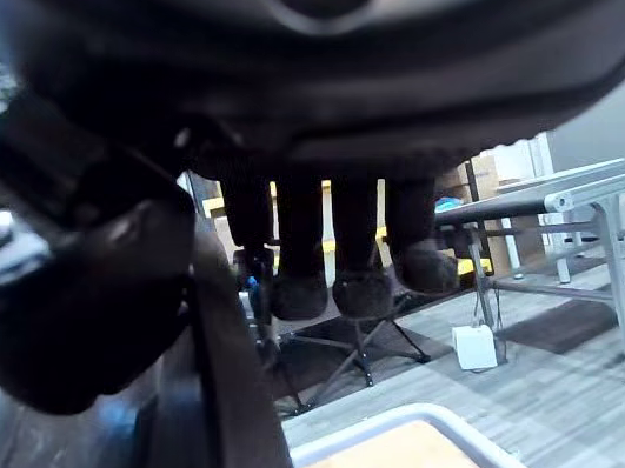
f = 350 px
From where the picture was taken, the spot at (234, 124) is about 5.8 centimetres away.
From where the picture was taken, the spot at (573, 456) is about 96.6 centimetres away.
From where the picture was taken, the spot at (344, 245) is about 11.0 centimetres away.
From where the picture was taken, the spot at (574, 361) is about 144.9 centimetres away.
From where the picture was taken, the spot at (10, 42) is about 4.7 centimetres away.
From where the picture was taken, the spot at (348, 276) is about 11.0 centimetres away.
